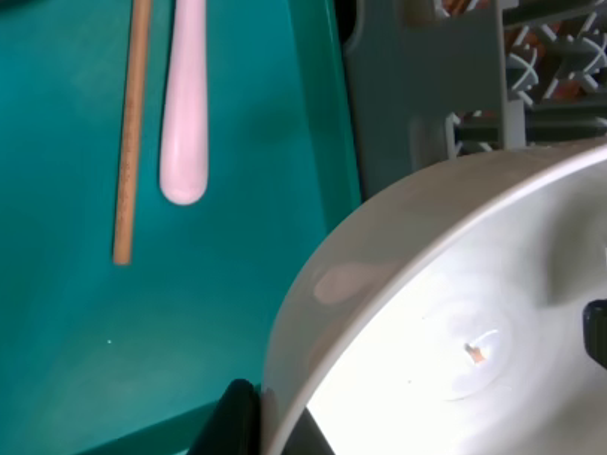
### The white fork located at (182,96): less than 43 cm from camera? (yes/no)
Yes.

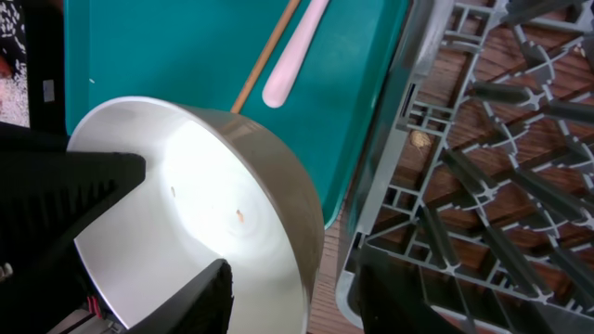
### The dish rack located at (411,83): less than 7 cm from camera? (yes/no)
No.

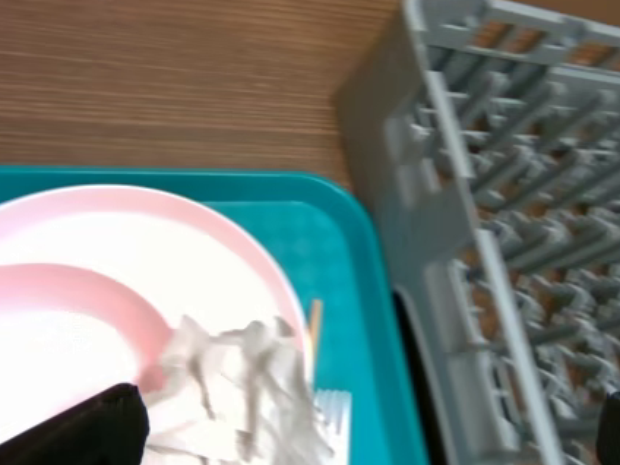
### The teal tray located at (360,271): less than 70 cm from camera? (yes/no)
Yes.

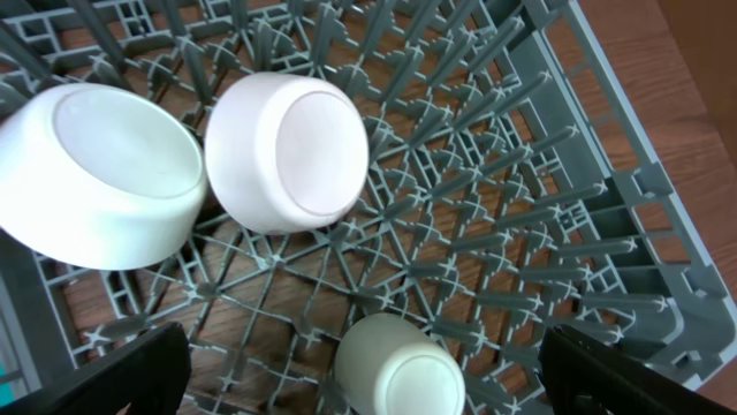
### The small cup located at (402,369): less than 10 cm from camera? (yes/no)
No.

